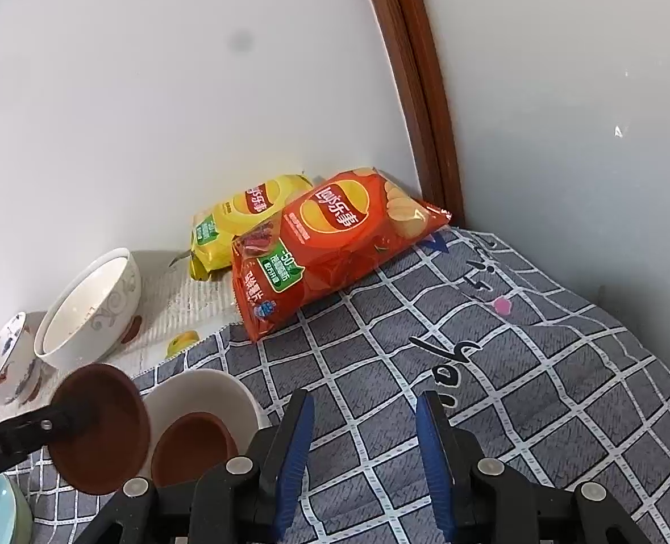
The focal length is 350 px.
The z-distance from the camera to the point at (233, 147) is 458 mm.
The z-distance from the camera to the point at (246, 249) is 311 mm.
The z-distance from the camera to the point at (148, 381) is 303 mm.
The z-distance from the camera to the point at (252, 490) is 64 mm.
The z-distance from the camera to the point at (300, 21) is 389 mm.
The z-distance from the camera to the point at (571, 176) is 289 mm.
